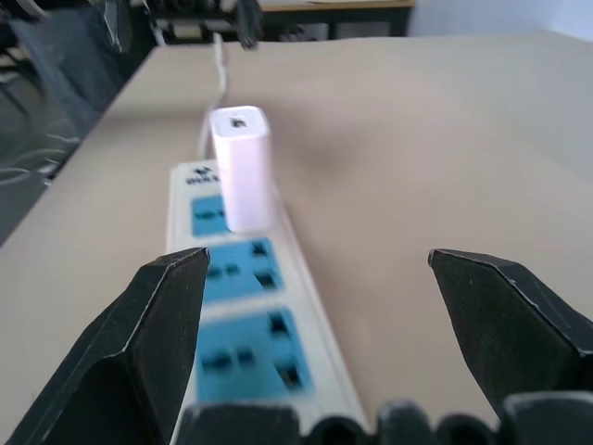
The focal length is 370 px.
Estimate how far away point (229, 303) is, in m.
0.153
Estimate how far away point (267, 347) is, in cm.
13.8
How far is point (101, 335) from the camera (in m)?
0.061
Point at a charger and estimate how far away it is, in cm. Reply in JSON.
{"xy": [241, 166], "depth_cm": 16.6}
